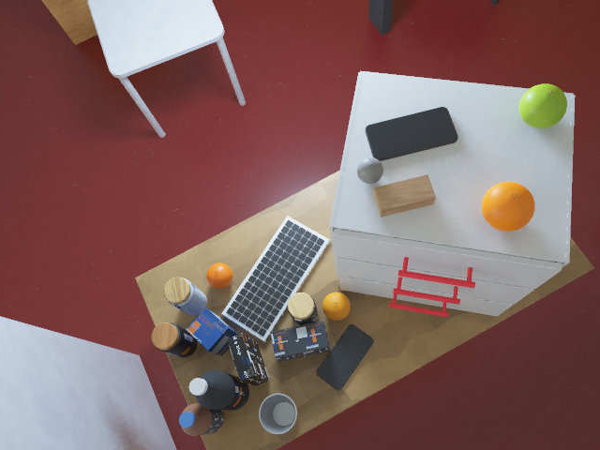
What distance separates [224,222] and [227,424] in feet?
3.425

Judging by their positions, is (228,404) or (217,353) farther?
(217,353)

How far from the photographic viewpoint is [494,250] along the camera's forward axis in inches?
33.68

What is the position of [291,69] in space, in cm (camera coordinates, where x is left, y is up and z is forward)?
(4.0, 69.6, 236.2)

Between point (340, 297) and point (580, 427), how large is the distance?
1.112 meters

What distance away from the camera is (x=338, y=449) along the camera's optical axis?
180.7 centimetres

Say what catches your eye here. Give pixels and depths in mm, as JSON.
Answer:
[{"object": "cup", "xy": [277, 413], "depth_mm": 1212}, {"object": "box", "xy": [247, 360], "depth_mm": 1091}, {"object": "bottle", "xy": [201, 420], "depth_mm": 1078}]

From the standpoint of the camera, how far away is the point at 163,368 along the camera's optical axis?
6.442 ft

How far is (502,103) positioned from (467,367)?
46.61 inches

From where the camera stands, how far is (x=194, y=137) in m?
2.293

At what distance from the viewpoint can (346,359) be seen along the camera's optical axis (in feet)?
4.046

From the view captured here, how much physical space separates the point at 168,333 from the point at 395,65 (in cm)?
165.5

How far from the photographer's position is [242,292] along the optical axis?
1.306 metres

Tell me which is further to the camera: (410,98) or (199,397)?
(199,397)

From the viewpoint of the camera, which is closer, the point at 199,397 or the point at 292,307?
the point at 199,397

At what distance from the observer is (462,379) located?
6.048ft

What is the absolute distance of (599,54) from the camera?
2.228m

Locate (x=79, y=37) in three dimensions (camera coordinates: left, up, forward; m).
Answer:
(1.049, 0.888, 2.508)
